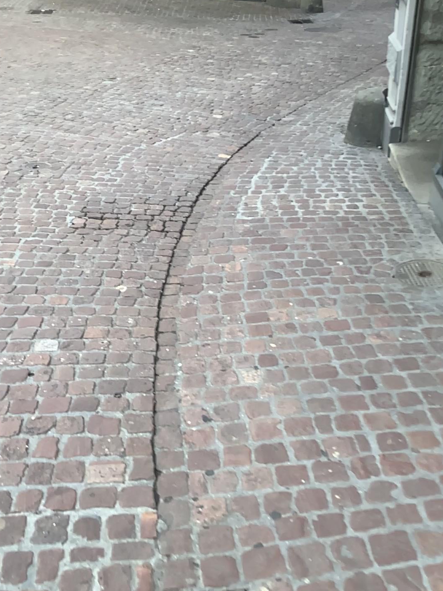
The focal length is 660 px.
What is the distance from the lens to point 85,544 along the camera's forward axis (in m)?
1.84

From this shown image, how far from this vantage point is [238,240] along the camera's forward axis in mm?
3633

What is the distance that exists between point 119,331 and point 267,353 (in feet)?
2.11

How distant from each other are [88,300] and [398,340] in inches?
54.2

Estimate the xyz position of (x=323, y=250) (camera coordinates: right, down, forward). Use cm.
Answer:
(53, -24, 347)

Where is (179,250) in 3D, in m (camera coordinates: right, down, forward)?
(-0.23, -0.24, 3.55)

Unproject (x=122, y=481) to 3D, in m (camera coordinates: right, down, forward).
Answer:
(-0.30, 0.57, 2.05)

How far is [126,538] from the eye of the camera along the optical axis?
6.13ft

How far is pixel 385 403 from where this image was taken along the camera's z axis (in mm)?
2309

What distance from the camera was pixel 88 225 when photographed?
384cm

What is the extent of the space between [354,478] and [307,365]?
60 cm

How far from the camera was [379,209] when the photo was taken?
3.97 m

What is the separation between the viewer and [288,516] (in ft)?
6.27

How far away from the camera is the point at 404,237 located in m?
3.57

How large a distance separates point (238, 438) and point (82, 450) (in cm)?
51

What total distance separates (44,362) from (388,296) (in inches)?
59.4

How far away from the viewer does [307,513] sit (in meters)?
1.92

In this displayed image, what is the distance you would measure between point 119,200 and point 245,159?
1.19 metres
